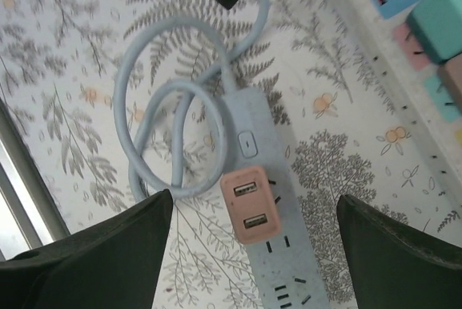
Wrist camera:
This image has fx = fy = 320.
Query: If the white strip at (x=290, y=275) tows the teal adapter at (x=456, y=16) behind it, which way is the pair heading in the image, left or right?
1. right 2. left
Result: 2. left
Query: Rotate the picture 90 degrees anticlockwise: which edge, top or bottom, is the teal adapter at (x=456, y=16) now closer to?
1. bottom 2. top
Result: 2. top
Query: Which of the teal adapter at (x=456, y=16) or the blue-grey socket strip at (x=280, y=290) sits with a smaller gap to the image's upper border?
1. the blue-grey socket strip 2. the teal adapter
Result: 2. the teal adapter
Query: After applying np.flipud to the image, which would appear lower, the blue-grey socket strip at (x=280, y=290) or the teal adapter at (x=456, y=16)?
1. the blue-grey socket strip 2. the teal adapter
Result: 2. the teal adapter
